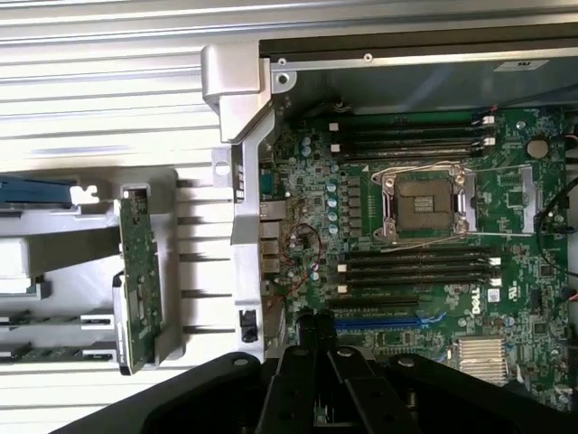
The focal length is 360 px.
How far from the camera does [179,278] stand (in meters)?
0.383

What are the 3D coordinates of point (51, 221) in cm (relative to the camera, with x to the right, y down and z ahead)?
(-25.4, 0.0, 37.7)

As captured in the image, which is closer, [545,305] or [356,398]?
[356,398]

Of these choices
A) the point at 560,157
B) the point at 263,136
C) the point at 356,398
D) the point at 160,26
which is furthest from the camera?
the point at 160,26

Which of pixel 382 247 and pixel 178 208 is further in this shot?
pixel 178 208

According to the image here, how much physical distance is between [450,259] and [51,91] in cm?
45.8

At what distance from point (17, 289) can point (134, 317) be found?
0.159 m

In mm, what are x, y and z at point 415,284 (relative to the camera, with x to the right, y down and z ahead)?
(128, 63, 355)

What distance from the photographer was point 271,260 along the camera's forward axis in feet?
1.134

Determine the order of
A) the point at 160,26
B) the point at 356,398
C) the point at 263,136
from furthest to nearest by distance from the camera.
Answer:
the point at 160,26 → the point at 263,136 → the point at 356,398

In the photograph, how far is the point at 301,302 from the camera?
1.188 ft

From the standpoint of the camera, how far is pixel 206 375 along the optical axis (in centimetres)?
9.3

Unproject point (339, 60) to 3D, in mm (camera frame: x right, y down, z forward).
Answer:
(30, -94, 206)

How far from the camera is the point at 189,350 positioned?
15.15 inches

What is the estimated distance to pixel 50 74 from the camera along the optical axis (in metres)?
0.384

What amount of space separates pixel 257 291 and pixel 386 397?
13.6 centimetres

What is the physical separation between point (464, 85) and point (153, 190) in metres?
0.297

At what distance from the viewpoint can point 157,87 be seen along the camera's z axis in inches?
14.86

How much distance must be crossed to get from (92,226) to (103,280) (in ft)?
0.193

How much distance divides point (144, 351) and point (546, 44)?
0.380 meters

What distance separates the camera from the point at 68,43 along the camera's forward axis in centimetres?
38.2

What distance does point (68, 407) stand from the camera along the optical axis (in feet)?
1.288
